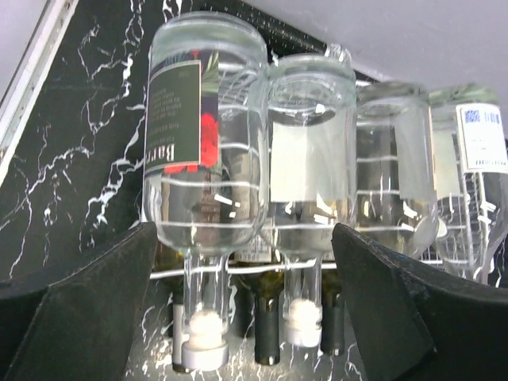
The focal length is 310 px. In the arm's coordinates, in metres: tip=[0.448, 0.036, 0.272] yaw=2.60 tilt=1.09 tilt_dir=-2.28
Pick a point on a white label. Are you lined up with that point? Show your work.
White label: pixel (479, 119)
Going straight down, the gripper lands at: (216, 237)
Gap right in the picture ≈ 0.253 m
Gap up in the picture ≈ 0.118 m
Picture right, in the arm's axes = (cos(yaw), sin(yaw)) = (cos(2.60), sin(2.60)) = (-0.857, 0.516)
Picture up, in the arm's axes = (-sin(yaw), cos(yaw)) = (-0.516, -0.857)
Move = gap right × picture right + gap up × picture up = 0.253 × (-0.857, 0.516) + 0.118 × (-0.516, -0.857) = (-0.278, 0.029) m
Target = tip + move = (0.448, 0.036) + (-0.278, 0.029) = (0.170, 0.065) m
Distance to move = √((-0.278)² + 0.029²) = 0.280 m
Lined up (within 0.02 m)? 0.280 ≥ 0.02, so no
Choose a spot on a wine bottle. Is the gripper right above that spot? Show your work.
Wine bottle: pixel (332, 299)
Going straight down, the gripper lands at: (216, 237)
Gap right in the picture ≈ 0.177 m
Gap up in the picture ≈ -0.065 m
Picture right, in the arm's axes = (cos(yaw), sin(yaw)) = (cos(2.60), sin(2.60)) = (-0.857, 0.516)
Picture up, in the arm's axes = (-sin(yaw), cos(yaw)) = (-0.516, -0.857)
Move = gap right × picture right + gap up × picture up = 0.177 × (-0.857, 0.516) + (-0.065) × (-0.516, -0.857) = (-0.118, 0.147) m
Target = tip + move = (0.448, 0.036) + (-0.118, 0.147) = (0.330, 0.183) m
Distance to move = √((-0.118)² + 0.147²) = 0.189 m
Lined up (within 0.02 m)? 0.189 ≥ 0.02, so no
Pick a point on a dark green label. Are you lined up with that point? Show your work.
Dark green label: pixel (182, 123)
Going straight down, the gripper lands at: (216, 237)
Gap right in the picture ≈ -0.028 m
Gap up in the picture ≈ 0.070 m
Picture right, in the arm's axes = (cos(yaw), sin(yaw)) = (cos(2.60), sin(2.60)) = (-0.857, 0.516)
Picture up, in the arm's axes = (-sin(yaw), cos(yaw)) = (-0.516, -0.857)
Move = gap right × picture right + gap up × picture up = -0.028 × (-0.857, 0.516) + 0.070 × (-0.516, -0.857) = (-0.012, -0.074) m
Target = tip + move = (0.448, 0.036) + (-0.012, -0.074) = (0.436, -0.038) m
Distance to move = √((-0.012)² + (-0.074)²) = 0.075 m
Lined up (within 0.02 m)? 0.075 ≥ 0.02, so no
